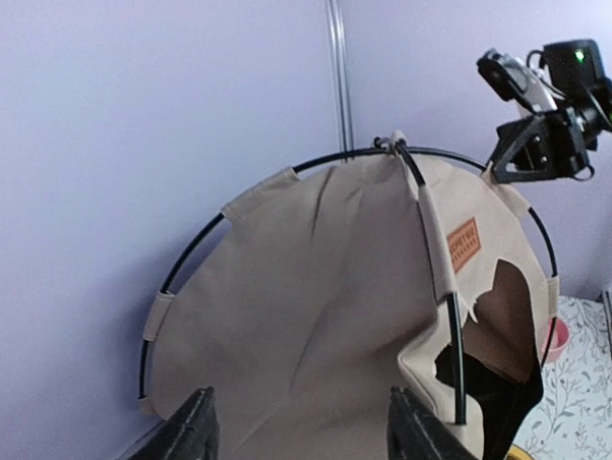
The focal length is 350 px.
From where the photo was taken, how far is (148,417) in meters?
0.497

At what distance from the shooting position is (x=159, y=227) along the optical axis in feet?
1.617

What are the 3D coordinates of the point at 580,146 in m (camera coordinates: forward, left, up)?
(0.260, -0.270, 0.082)

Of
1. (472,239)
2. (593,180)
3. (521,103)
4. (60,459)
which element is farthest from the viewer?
(593,180)

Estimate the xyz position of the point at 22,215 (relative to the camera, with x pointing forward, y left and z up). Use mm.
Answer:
(320, 339, 18)

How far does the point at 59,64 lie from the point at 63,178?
0.478ft

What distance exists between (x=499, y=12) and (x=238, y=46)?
552 millimetres

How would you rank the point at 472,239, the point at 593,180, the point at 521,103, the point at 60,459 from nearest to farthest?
the point at 472,239 < the point at 521,103 < the point at 60,459 < the point at 593,180

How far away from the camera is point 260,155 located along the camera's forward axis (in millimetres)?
652

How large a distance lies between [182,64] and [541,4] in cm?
71.8

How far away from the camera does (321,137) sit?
0.809m

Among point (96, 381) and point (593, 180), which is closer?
point (96, 381)

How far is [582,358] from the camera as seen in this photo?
50.2 cm

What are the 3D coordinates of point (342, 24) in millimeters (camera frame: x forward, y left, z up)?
(768, -92, 516)

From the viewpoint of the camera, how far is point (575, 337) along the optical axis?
0.555 metres

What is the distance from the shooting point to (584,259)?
2.182 feet

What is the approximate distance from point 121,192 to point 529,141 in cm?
49.8

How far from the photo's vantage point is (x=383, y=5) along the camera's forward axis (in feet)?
2.280

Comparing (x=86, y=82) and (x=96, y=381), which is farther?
(x=96, y=381)

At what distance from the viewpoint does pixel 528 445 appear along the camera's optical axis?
387 millimetres

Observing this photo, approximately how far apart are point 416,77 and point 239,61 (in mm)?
419

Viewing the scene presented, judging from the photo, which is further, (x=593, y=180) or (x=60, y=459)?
(x=593, y=180)

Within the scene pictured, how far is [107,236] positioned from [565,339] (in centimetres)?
81.9
